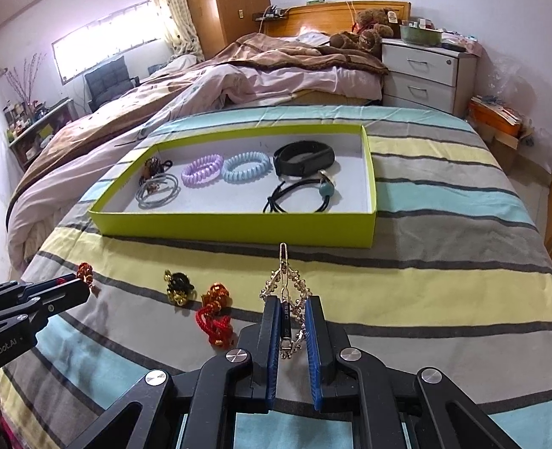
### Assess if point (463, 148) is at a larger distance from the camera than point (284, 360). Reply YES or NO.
YES

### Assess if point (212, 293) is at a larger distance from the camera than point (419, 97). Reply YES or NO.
NO

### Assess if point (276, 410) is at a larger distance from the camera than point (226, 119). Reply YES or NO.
NO

